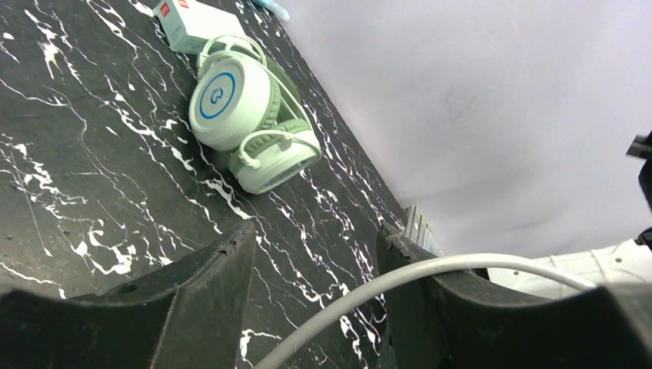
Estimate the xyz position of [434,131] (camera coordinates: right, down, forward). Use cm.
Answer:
(24.4, -11.9, 70.4)

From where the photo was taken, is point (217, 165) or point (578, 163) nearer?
point (217, 165)

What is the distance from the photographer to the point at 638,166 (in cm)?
61.5

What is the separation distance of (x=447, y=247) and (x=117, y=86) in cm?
77.0

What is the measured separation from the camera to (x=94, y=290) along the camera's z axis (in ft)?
0.755

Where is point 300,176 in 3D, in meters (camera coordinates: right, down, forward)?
(-0.029, -0.017, 0.488)

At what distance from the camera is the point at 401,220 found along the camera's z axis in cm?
73.0

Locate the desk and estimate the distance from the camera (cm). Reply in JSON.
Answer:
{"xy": [77, 177], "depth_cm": 25.1}

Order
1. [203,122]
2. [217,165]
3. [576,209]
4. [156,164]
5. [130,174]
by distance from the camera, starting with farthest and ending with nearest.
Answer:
[576,209] → [217,165] → [203,122] → [156,164] → [130,174]

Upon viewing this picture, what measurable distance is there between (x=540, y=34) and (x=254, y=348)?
66.3cm

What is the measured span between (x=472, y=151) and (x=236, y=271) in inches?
27.15

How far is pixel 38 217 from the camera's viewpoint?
8.74 inches

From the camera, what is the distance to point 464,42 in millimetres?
612

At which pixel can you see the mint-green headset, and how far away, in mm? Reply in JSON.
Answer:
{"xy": [246, 115], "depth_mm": 314}

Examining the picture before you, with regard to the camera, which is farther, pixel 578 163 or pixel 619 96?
pixel 578 163

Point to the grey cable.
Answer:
[430,270]

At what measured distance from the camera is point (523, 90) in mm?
615

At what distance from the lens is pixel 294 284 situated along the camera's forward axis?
38.7cm

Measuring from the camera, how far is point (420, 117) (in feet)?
2.294

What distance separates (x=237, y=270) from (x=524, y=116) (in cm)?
69.1
